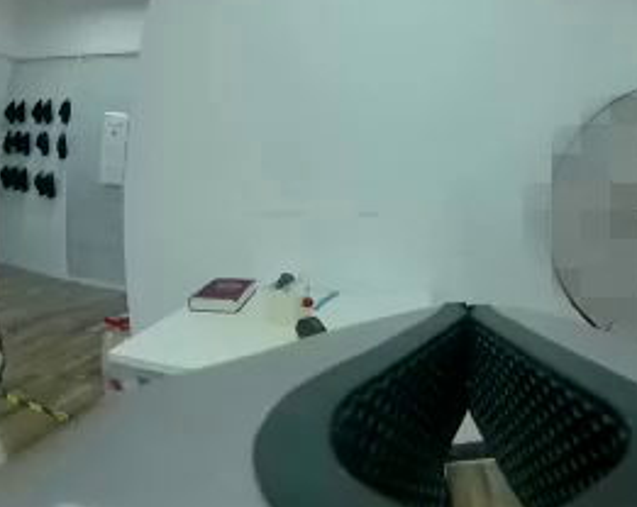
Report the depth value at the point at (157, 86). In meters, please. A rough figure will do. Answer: It's 1.42 m away.
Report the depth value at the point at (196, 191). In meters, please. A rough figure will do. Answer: It's 1.45 m away.
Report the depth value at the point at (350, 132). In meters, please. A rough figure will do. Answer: It's 1.28 m away.
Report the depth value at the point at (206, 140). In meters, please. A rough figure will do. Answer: It's 1.41 m away.
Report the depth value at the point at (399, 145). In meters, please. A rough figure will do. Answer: It's 1.25 m away.
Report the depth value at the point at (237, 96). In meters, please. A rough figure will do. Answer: It's 1.35 m away.
